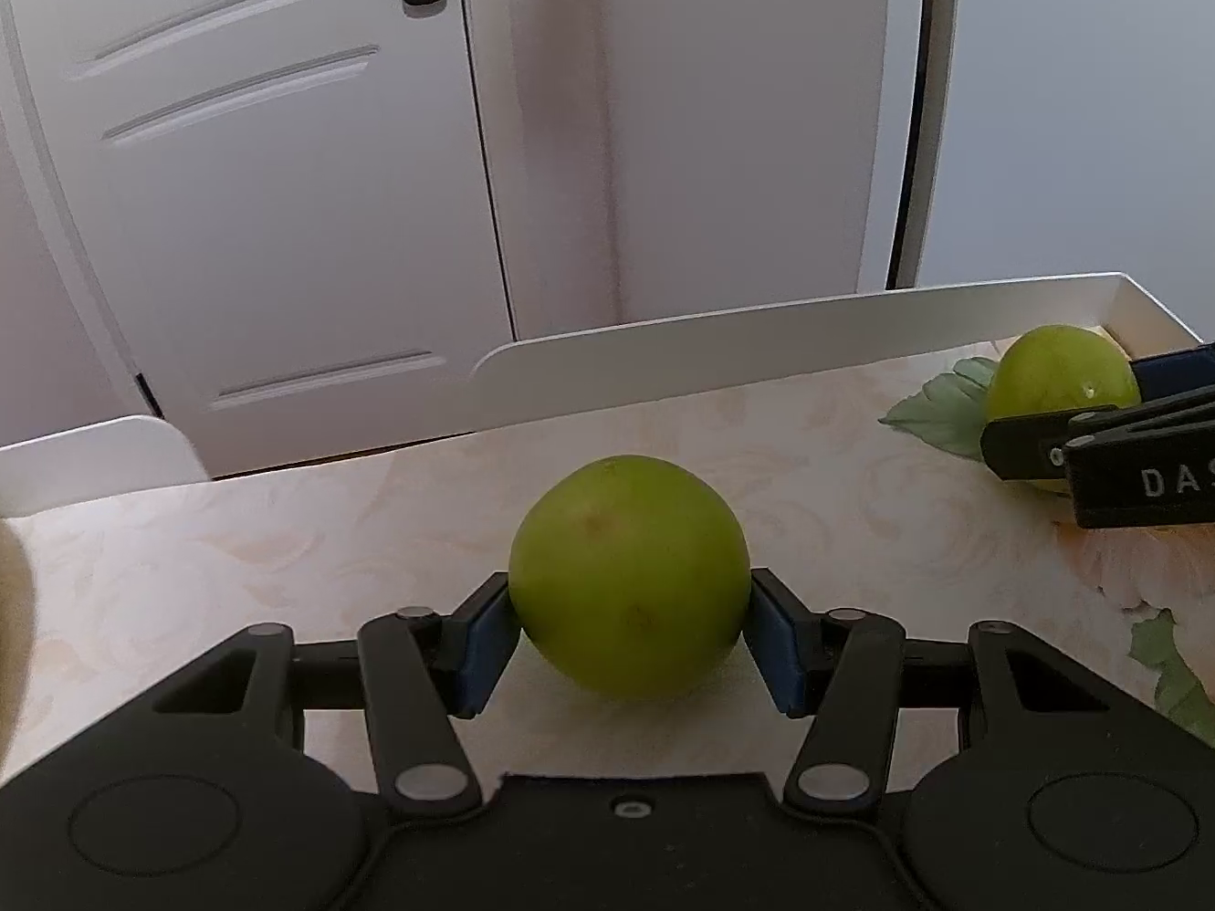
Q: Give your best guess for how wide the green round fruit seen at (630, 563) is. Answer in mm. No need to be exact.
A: 47
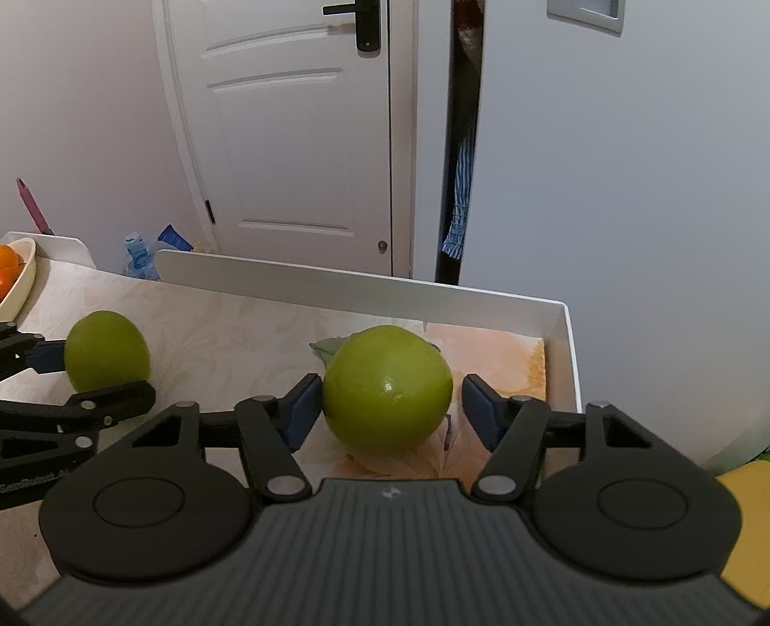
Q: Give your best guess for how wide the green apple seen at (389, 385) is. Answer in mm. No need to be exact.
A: 47
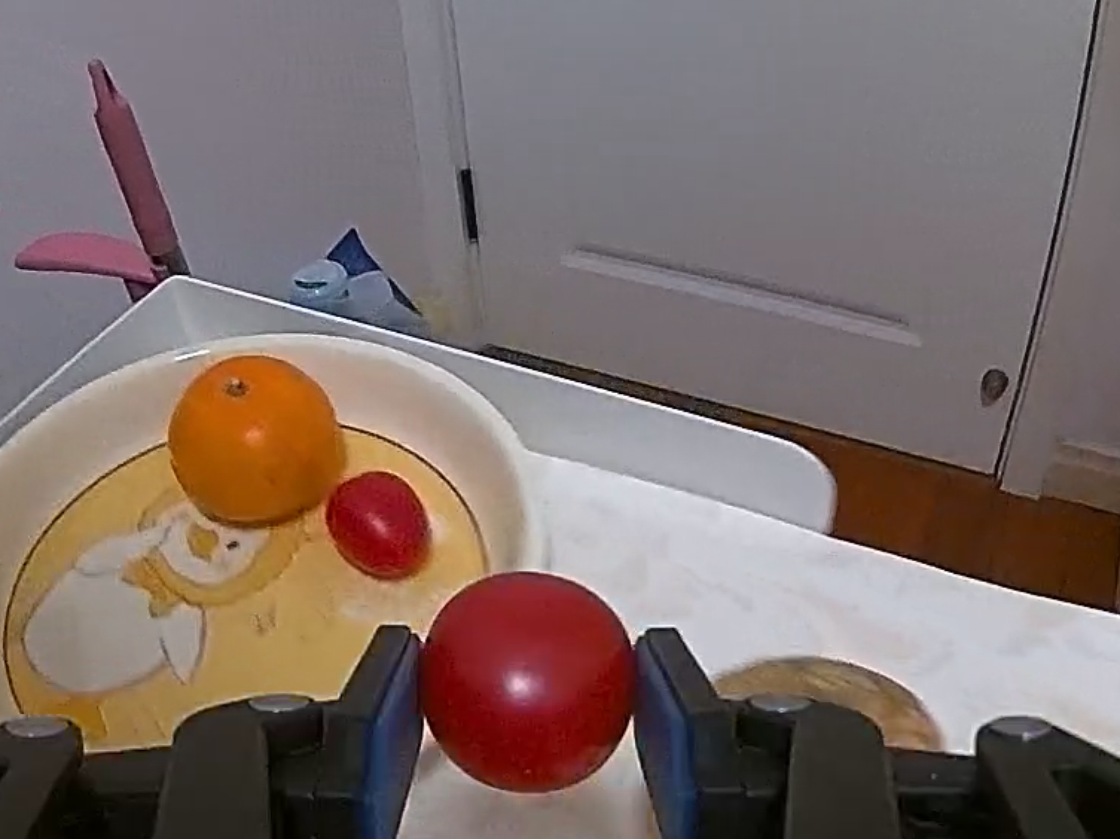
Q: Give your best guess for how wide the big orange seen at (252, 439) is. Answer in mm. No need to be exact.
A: 59
